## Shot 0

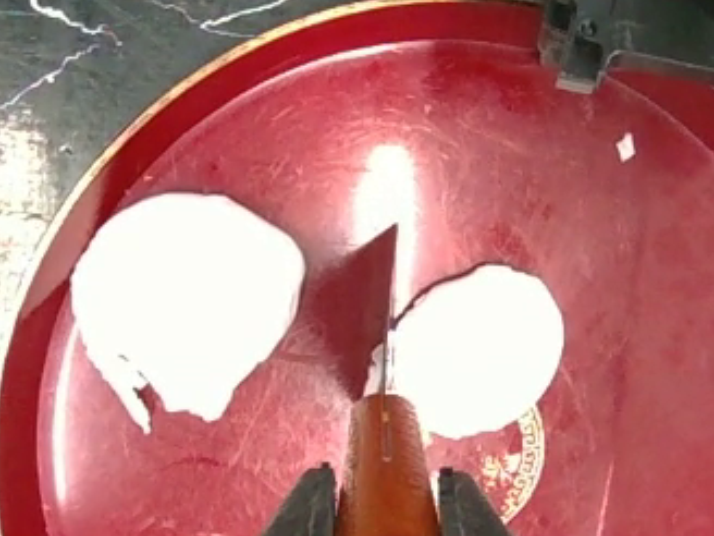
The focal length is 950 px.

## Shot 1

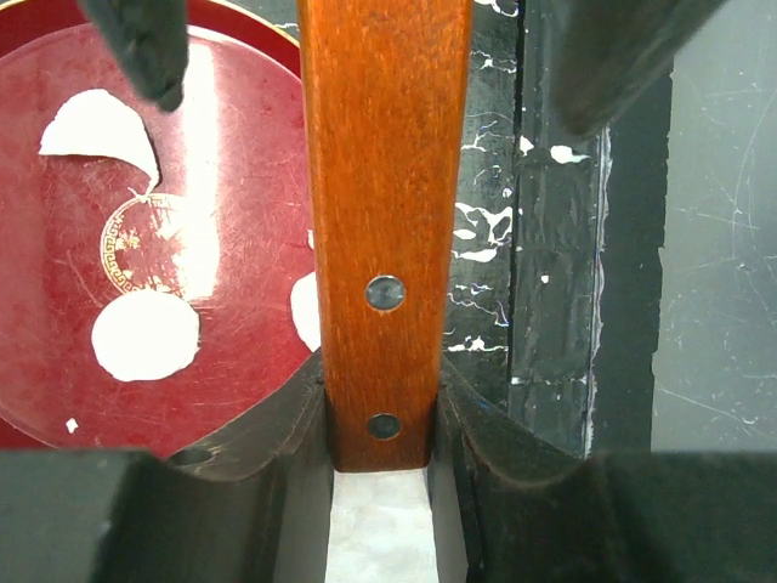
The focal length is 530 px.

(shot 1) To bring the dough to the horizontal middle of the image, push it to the right.
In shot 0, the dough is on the left.
